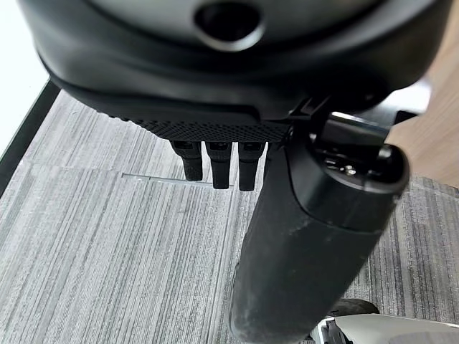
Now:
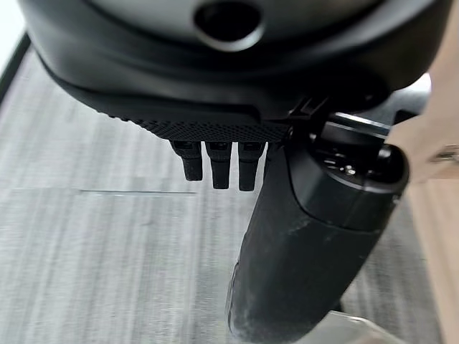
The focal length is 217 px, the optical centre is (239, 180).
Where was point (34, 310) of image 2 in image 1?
[69, 282]
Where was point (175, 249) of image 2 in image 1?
[208, 238]
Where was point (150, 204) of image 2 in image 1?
[188, 192]
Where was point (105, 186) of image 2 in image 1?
[147, 172]
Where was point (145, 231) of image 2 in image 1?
[181, 217]
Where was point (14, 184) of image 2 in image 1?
[64, 162]
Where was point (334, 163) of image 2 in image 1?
on the gripper
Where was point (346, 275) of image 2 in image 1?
on the gripper
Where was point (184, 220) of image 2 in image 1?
[218, 211]
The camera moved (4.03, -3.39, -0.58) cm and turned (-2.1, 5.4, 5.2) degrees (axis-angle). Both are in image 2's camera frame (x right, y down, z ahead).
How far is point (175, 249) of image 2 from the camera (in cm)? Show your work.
In image 1: (208, 238)
Lens distortion: small
With the camera's turn undone = (208, 238) rotated by (2.1, -5.4, -5.2) degrees = (192, 234)
Shift in x = 192 - 175 = 17 px
Pixels from centre = 192 - 239 = -47 px
Depth = (focal length * move right - pixels from centre * move ahead) / shift = (217 * 4.03 - (-47) * (-0.58)) / 17 = (874.51 - 27.26) / 17 = 847.25 / 17 = 49.8 cm
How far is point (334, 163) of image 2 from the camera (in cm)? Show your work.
In image 1: it moves with the camera, so can't triangulate
Estimated depth: about 5.5 cm
